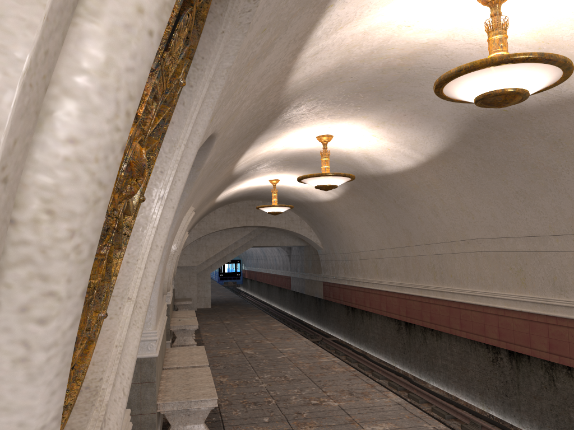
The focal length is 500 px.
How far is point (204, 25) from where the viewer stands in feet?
3.60

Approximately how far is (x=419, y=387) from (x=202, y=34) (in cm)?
1107

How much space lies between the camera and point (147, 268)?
4.17 feet

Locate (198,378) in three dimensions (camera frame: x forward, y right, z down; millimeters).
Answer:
(5957, -1058, 1958)

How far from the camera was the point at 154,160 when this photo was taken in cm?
124

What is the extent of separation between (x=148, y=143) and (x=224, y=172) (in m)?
6.94

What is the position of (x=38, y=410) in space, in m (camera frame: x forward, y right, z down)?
(0.31, -0.15, 0.12)

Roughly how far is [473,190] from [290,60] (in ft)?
17.7

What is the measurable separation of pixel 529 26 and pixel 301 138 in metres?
4.56

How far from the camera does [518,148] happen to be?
6.61m

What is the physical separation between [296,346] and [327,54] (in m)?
7.59

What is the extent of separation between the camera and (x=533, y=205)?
7.15m

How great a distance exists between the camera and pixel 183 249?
1820 cm

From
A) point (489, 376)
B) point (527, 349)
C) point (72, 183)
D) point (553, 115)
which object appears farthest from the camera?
point (489, 376)

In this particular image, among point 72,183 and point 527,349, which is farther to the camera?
point 527,349

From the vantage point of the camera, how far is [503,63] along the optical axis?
3.47 meters

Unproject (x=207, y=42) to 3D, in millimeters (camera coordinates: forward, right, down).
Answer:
(1126, -180, -390)

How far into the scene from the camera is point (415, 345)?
11.8 metres

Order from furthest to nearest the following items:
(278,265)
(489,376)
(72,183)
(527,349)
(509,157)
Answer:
(278,265) → (489,376) → (527,349) → (509,157) → (72,183)

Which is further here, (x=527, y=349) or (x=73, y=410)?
(x=527, y=349)

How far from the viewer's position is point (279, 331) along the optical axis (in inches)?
513

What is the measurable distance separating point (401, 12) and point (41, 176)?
429 cm

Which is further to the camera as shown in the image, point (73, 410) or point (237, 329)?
point (237, 329)
